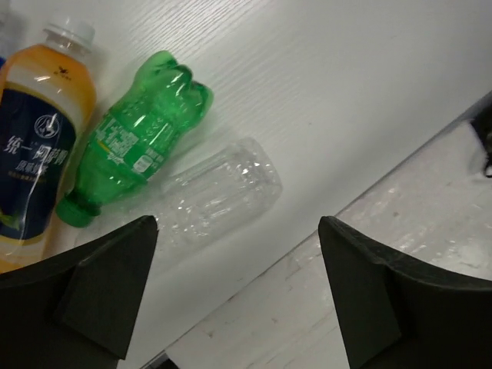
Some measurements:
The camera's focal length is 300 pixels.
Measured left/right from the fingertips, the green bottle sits 3.0 in to the left.
